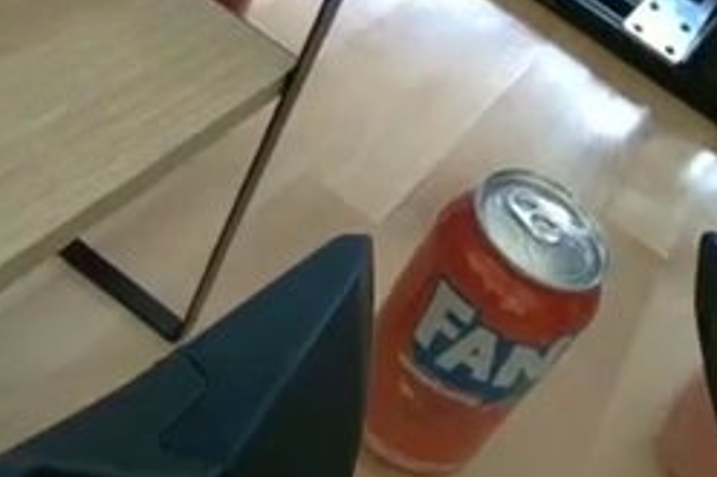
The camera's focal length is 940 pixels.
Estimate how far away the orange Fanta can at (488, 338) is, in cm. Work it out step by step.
Actual size ~ 6.1 cm
Edges: (405, 269), (538, 380)
Size in the image = sqrt((538 - 405)**2 + (380 - 269)**2) = 173 px
Depth = focal length * actual size / size in the image = 940 * 6.1 / 173 = 33.1 cm
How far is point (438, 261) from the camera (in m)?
0.323
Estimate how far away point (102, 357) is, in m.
0.352
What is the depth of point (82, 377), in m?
0.343
